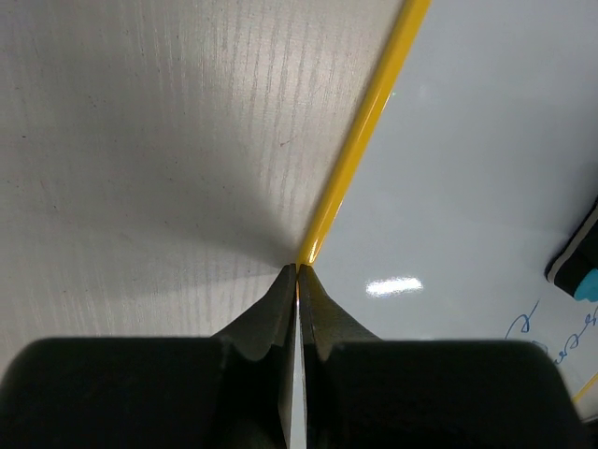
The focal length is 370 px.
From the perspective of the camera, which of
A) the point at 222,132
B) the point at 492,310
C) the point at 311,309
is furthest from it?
the point at 492,310

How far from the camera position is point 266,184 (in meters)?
0.132

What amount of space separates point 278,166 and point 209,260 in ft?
0.147

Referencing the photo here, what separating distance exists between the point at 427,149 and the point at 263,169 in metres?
0.067

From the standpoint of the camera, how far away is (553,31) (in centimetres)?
14.0

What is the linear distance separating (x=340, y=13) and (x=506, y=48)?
70mm

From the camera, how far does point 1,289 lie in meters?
0.120

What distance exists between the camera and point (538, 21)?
136 millimetres

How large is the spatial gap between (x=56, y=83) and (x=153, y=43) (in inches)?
1.11

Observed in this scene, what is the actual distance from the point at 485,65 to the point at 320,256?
98mm

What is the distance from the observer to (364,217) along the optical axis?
0.505 ft

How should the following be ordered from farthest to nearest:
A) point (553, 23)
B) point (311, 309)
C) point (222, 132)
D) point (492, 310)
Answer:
point (492, 310) > point (553, 23) > point (222, 132) > point (311, 309)

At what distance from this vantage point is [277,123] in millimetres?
122

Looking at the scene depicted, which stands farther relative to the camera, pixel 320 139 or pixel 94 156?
pixel 320 139

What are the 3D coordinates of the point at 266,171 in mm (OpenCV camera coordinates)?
(-12, -21, 130)

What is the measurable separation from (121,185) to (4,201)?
0.033 metres

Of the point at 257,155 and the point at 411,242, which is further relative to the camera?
the point at 411,242

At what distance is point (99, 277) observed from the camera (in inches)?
5.09

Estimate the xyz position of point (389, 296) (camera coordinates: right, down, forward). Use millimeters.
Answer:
(44, 33, 184)

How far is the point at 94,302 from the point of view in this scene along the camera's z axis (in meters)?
0.134

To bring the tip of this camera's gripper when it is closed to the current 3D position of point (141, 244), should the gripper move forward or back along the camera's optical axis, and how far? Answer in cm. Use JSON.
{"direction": "back", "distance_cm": 2.1}

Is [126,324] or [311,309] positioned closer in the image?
[311,309]

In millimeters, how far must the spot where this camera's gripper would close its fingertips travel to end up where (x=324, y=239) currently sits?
18

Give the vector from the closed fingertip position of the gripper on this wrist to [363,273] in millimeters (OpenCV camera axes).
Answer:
(31, 3, 21)

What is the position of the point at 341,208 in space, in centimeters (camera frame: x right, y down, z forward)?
(1.6, -0.9, 14.7)

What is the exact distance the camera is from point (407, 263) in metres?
0.176

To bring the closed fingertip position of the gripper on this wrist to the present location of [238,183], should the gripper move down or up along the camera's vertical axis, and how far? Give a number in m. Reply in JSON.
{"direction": "up", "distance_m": 0.033}
